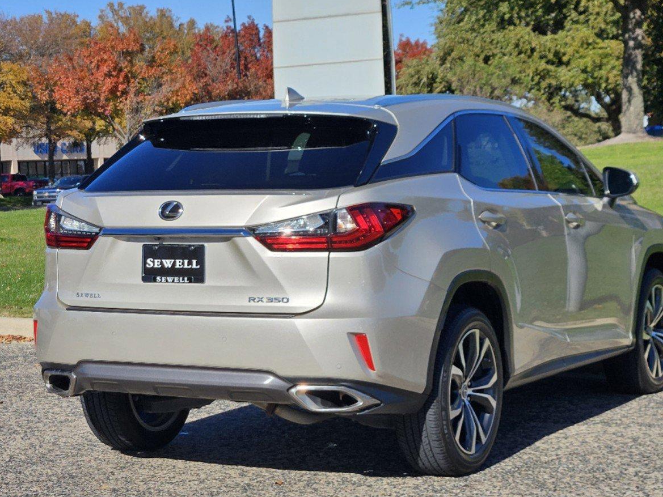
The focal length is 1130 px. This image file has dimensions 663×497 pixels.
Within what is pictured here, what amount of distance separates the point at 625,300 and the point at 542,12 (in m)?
30.6

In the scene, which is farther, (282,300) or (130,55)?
(130,55)

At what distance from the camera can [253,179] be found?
16.5ft

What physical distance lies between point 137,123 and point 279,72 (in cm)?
3427

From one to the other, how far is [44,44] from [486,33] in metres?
29.2

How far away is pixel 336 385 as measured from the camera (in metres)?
4.79

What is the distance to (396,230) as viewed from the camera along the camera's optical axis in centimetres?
491

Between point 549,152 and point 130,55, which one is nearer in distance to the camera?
point 549,152

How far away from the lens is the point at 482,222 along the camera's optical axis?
18.2 ft

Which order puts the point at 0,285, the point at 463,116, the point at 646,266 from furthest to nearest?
the point at 0,285 > the point at 646,266 > the point at 463,116

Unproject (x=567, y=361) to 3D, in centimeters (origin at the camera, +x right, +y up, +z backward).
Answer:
(135, -65, -642)

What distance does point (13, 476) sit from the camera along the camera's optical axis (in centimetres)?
570

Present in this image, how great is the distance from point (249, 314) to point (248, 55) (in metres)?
65.2

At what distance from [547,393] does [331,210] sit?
370cm

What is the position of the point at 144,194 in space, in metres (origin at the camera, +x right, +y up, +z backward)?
(-0.85, 0.25, -5.15)

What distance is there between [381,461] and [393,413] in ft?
3.28

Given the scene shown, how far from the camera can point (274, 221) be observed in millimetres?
4788

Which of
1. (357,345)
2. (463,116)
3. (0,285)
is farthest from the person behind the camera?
(0,285)

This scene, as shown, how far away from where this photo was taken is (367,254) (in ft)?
15.6

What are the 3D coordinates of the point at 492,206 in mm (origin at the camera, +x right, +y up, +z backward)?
(813, 212, -5696)

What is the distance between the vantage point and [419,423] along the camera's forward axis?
17.2 ft

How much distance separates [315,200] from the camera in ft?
15.7

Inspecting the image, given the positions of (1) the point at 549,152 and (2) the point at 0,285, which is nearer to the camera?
(1) the point at 549,152
